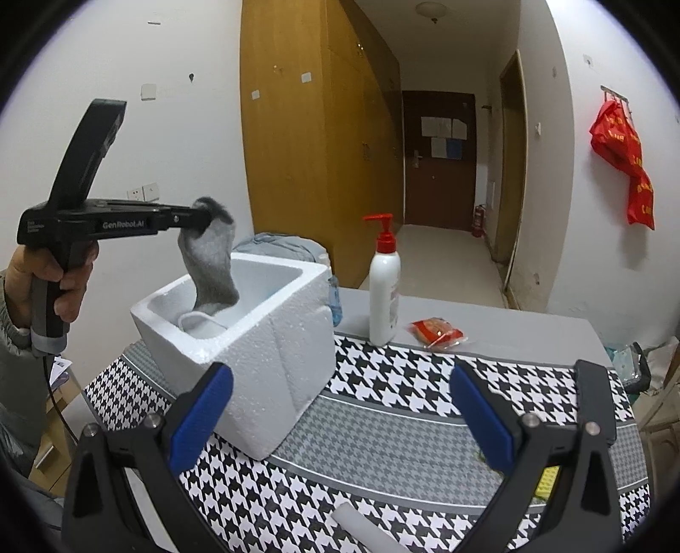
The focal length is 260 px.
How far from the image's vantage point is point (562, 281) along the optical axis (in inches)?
38.15

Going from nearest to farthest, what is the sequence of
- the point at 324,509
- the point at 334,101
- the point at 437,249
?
1. the point at 324,509
2. the point at 334,101
3. the point at 437,249

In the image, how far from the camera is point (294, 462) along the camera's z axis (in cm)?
23.7

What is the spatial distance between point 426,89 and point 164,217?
398.4 cm

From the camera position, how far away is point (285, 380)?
246mm

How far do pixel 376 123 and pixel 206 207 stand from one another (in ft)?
7.707

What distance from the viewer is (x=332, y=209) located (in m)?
1.476

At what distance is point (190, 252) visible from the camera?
8.48 inches

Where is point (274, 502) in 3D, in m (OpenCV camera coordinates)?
(-0.067, 0.216, 0.192)

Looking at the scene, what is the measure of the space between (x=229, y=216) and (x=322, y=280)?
120mm

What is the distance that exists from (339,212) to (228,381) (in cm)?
157.0

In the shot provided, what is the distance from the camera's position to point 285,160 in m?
1.387

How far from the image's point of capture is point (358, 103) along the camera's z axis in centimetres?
155.6

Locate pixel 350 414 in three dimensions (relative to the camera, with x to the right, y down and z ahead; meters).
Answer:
(0.012, 0.154, 0.296)

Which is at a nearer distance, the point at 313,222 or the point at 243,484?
the point at 243,484

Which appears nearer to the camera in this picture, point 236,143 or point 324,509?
point 324,509

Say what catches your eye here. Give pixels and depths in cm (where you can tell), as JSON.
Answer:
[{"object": "sock", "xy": [212, 263], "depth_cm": 22.3}, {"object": "white roll", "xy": [361, 523]}, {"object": "red packet", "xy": [438, 334], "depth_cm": 38.5}, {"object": "white pump bottle", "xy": [385, 285], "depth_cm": 35.5}, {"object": "foam box", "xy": [263, 362], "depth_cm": 21.2}]

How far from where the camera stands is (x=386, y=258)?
1.149 feet
